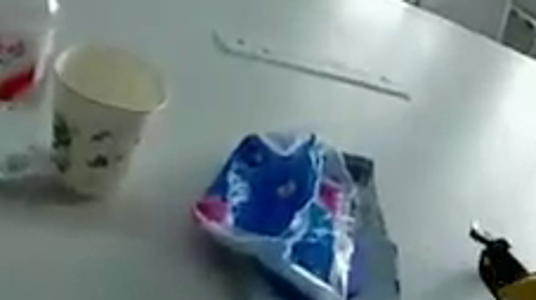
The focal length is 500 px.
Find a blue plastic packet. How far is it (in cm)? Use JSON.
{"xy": [279, 206], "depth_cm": 33.8}
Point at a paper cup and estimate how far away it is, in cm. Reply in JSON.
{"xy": [90, 124], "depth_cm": 27.3}
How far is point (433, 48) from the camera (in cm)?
99.7
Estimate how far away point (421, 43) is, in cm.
99.0
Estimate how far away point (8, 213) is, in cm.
27.3
